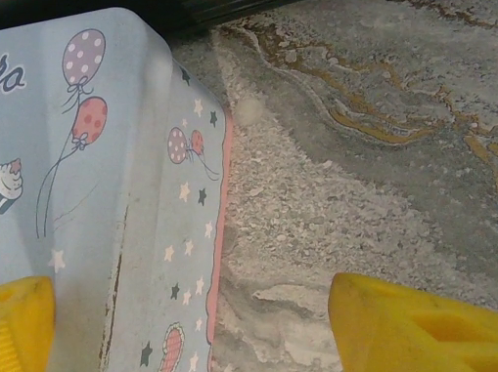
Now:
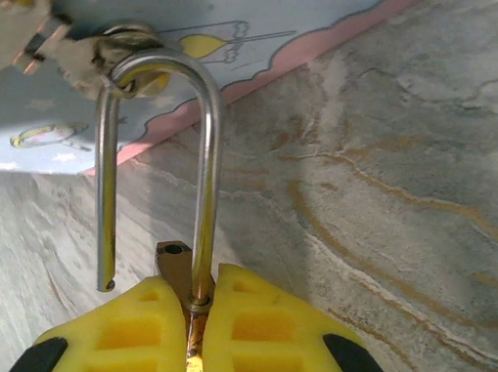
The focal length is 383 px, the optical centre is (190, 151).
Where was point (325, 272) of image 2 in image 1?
out of view
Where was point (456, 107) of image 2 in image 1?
out of view
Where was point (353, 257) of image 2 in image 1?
out of view
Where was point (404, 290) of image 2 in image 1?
out of view
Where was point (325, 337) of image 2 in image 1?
on the gripper
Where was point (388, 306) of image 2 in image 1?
out of view
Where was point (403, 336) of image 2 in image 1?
out of view
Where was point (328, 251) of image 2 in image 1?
out of view
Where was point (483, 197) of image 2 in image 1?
out of view
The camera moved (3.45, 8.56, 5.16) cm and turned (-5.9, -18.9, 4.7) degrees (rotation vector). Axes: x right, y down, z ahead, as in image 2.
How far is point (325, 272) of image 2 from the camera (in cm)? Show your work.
In image 1: out of view, so can't triangulate
Depth by eye ≈ 8.4 cm
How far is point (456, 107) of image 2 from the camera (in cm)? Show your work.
In image 1: out of view, so can't triangulate
Depth by eye ≈ 6.9 cm
